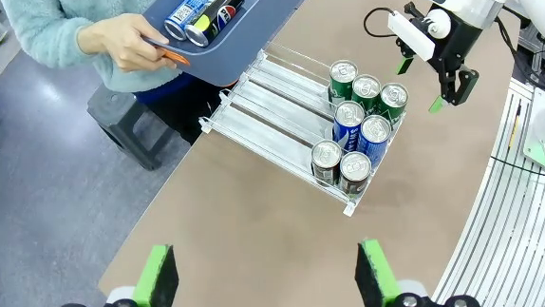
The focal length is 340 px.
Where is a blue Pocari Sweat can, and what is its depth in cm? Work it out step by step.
Position in the image: (348, 113)
Endpoints: (334, 122), (360, 129)
Span in the image = √((360 − 334)² + (129 − 122)²) = 27 px
Actual span ≈ 4.6 cm
Depth = focal length × actual span ÷ span in the image = 340 × 4.6 ÷ 27 = 57.9 cm
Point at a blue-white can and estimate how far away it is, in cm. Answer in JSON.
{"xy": [376, 129], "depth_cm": 55.4}
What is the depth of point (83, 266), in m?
1.593
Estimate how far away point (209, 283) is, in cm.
62.8
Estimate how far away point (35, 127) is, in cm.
206.7
